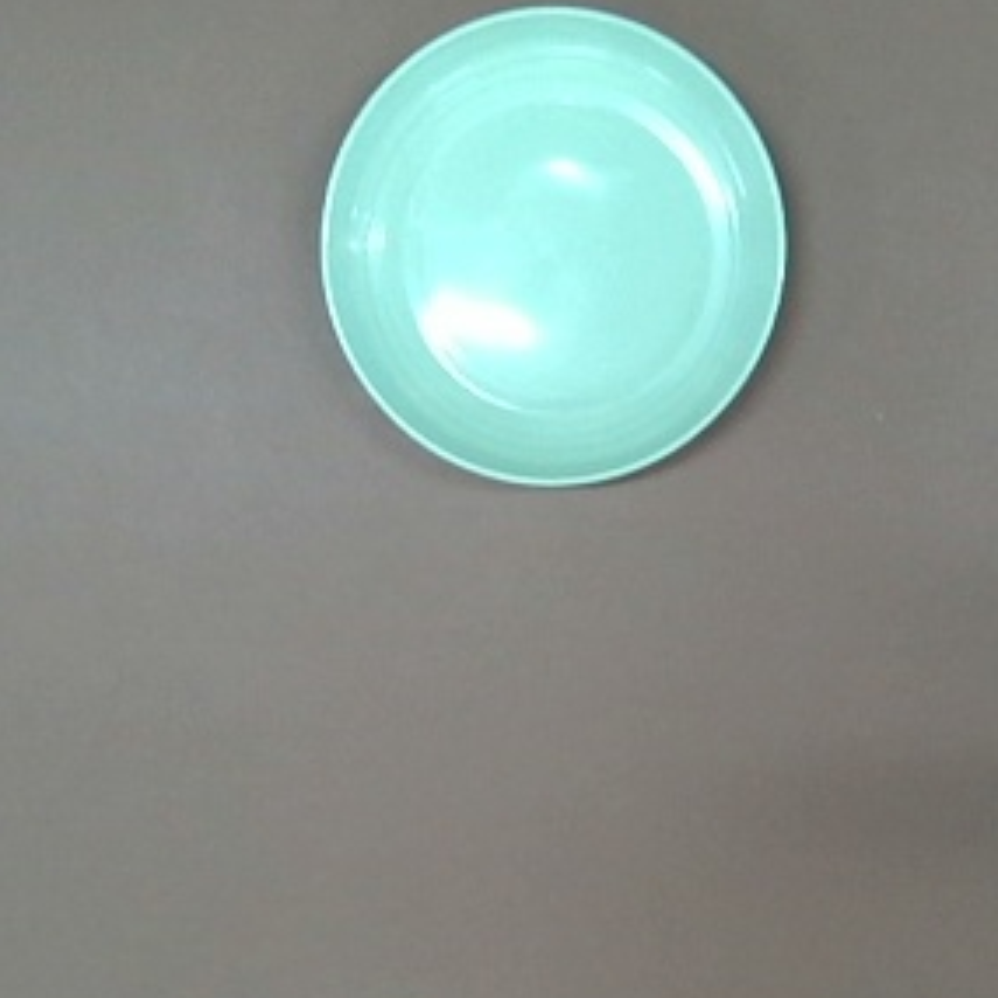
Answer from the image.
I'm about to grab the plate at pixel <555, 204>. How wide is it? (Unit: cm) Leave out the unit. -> 19.9
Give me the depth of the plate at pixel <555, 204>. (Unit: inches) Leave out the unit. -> 23.6
